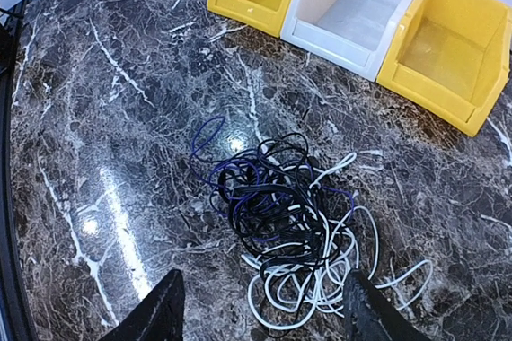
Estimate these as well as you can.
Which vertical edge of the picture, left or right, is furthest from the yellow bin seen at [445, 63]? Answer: left
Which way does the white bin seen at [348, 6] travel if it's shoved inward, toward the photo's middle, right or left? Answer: left
